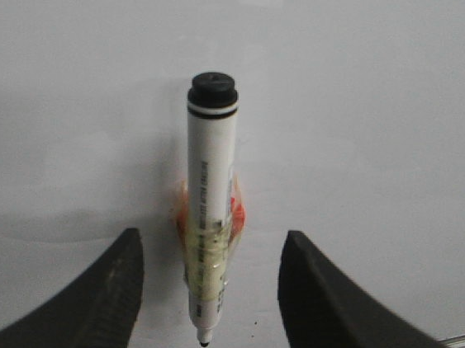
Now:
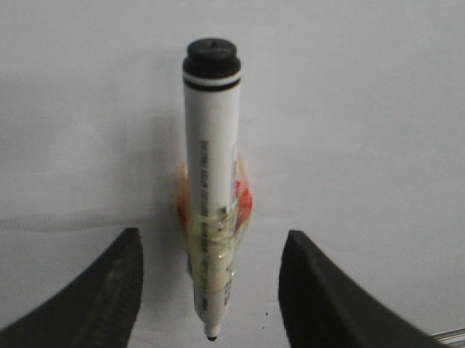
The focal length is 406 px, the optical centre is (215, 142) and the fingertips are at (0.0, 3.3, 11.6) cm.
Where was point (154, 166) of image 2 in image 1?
[154, 182]
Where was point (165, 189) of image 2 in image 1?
[165, 203]
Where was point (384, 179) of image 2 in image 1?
[372, 194]
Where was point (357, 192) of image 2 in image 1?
[345, 206]
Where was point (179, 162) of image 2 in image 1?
[179, 179]
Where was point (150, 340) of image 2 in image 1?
[144, 347]
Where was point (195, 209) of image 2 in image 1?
[193, 222]
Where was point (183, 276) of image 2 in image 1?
[179, 285]
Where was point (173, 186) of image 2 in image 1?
[173, 201]
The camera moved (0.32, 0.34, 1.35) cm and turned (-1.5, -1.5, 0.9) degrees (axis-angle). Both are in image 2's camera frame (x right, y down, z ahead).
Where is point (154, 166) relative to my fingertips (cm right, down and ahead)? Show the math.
Match in image 1: (154, 182)
Lens distortion: small, but the parallax is too slight for a reliable depth
Depth ≈ 14.3 cm
Right of the camera = (x - centre x) · depth / focal length = (154 - 215) · 14.3 / 406 = -2.1 cm
Down from the camera = (y - centre y) · depth / focal length = (166 - 142) · 14.3 / 406 = 0.8 cm
Offset = (right, down, depth) - fingertips = (-2.1, 0.8, 14.3) - (0.0, 3.3, 11.6) = (-2.1, -2.5, 2.7) cm
Would closing now pinch that exact spot? no
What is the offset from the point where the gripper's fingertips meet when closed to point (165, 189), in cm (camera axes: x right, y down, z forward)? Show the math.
Match in image 1: (165, 203)
Lens distortion: small
Corrected for the turn = (165, 203) rotated by (1.5, 1.5, -0.9) degrees = (177, 193)
Shift in x = 177 - 165 = 12 px
Pixels from centre = 177 - 215 = -38 px
Depth = (focal length · move right - pixels from centre · move ahead) / shift = (406 · 0.32 - (-38) · 1.35) / 12 = (129.92 - (-51.3)) / 12 = 181.22 / 12 = 15.1 cm
Right of the camera = (x - centre x) · depth / focal length = (165 - 215) · 15.1 / 406 = -1.9 cm
Down from the camera = (y - centre y) · depth / focal length = (189 - 142) · 15.1 / 406 = 1.7 cm
Offset = (right, down, depth) - fingertips = (-1.9, 1.7, 15.1) - (0.0, 3.3, 11.6) = (-1.9, -1.6, 3.5) cm
Would closing now pinch that exact spot? no
